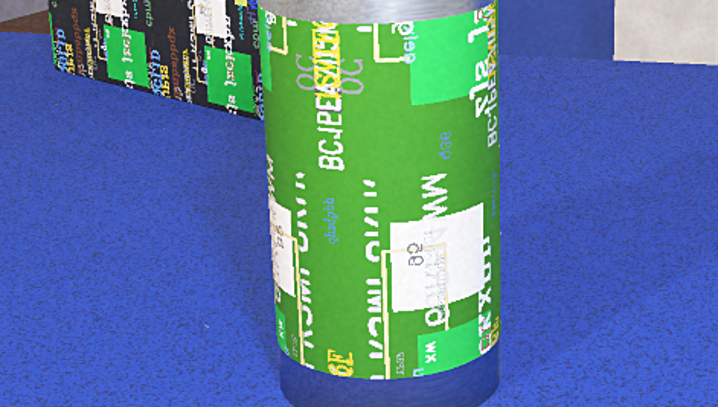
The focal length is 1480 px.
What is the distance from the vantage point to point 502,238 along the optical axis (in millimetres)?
532

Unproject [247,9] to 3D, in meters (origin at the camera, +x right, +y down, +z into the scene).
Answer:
(-0.050, -0.087, 0.666)

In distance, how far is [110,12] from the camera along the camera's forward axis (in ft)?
2.414

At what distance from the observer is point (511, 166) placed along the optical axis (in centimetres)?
60.7

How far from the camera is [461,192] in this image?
15.26 inches

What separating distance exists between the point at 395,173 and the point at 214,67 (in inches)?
12.93

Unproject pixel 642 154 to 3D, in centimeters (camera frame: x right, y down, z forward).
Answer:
(11.9, -2.0, 61.5)

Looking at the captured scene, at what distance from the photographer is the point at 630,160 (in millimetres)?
608

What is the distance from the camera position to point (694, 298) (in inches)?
18.73

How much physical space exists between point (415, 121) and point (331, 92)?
0.022m

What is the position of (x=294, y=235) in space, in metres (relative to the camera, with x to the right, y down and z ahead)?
(-0.017, 0.008, 0.396)

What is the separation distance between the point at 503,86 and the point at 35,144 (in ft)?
0.734

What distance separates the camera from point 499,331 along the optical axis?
42.0 cm

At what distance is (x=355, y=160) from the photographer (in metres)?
0.378

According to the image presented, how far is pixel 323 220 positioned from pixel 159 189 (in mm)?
221

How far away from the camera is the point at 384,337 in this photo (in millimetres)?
394
